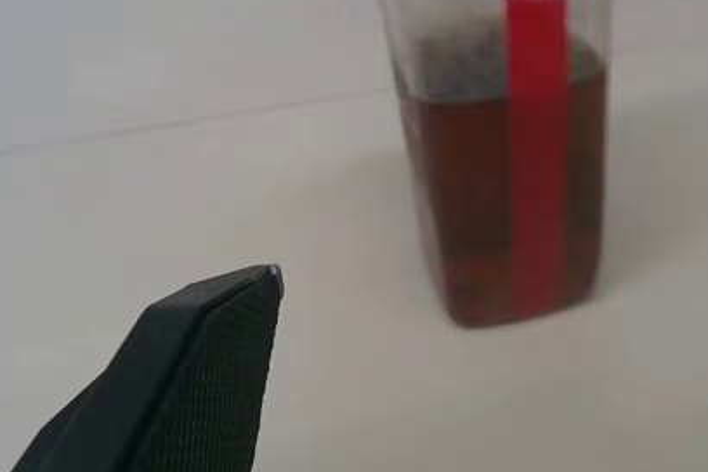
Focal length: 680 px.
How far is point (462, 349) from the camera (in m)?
0.174
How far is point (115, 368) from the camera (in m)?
0.067
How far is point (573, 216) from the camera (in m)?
0.170
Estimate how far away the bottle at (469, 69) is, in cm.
15.6
